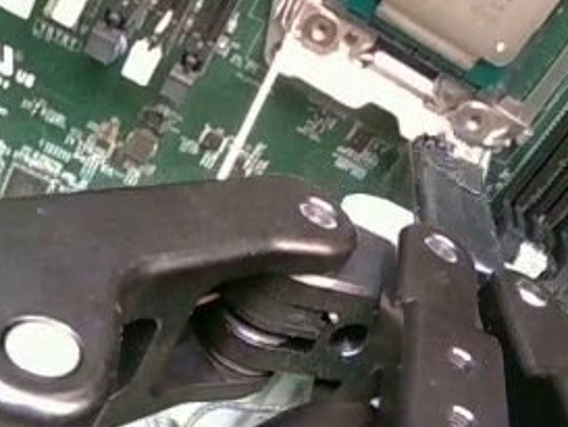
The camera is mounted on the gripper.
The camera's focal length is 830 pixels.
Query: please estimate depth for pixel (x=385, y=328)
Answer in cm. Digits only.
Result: 10.4
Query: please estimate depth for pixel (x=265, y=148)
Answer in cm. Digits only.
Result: 23.2
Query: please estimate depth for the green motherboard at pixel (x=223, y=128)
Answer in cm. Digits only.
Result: 23.0
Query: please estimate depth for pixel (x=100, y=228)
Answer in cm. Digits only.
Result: 9.3
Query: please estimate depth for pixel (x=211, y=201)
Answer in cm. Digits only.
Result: 10.8
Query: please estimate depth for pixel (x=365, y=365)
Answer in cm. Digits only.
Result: 10.7
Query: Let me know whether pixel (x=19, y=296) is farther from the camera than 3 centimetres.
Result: yes
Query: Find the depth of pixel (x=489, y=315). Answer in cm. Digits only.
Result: 12.2
